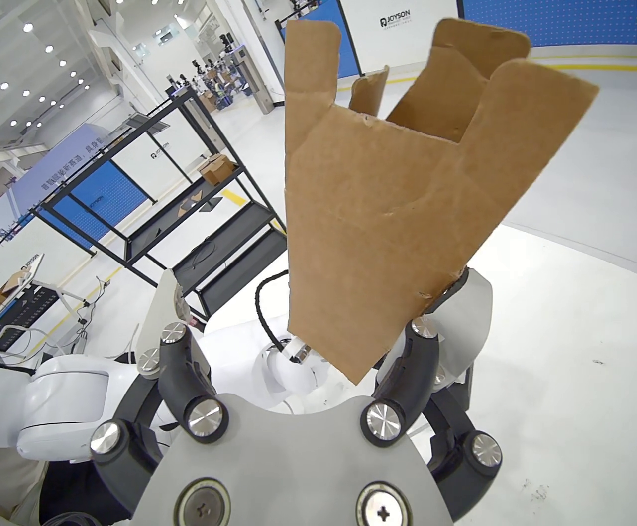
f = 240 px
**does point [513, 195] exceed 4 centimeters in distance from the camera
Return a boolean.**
True

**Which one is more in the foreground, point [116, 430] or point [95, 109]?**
Of point [116, 430] and point [95, 109], the lower depth value goes to point [116, 430].

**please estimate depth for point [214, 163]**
The camera is separated from point [214, 163] by 126.2 centimeters.

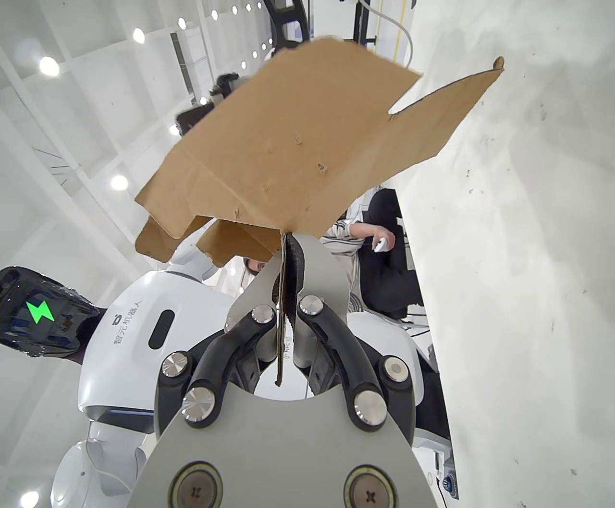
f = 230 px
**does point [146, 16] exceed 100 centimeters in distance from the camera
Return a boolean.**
True

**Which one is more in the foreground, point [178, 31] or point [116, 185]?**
Of point [178, 31] and point [116, 185], the lower depth value goes to point [116, 185].

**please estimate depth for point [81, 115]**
The camera is separated from point [81, 115] by 243.0 centimeters.

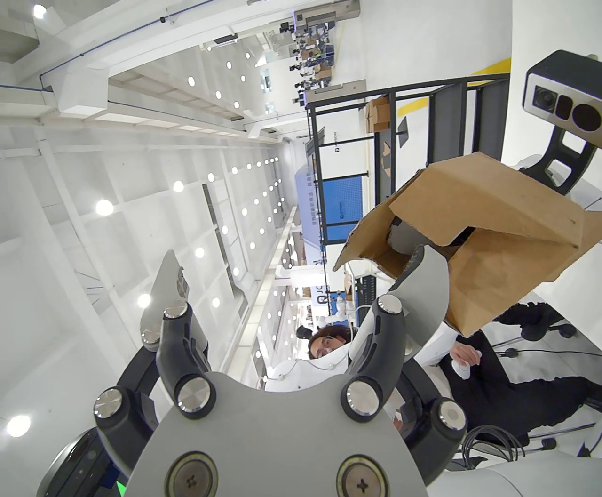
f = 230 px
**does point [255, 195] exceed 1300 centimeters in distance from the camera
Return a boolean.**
False

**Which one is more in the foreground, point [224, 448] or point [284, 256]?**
Of point [224, 448] and point [284, 256], the lower depth value goes to point [224, 448].

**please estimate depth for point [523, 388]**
The camera is separated from point [523, 388] by 65.3 centimeters.

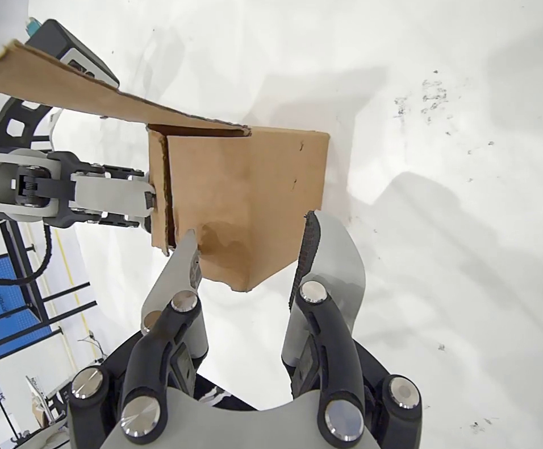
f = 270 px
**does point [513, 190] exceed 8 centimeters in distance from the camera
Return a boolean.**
True

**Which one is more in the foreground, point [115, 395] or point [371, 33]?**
Of point [115, 395] and point [371, 33], the lower depth value goes to point [115, 395].

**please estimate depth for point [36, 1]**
The camera is separated from point [36, 1] by 38.9 centimeters.

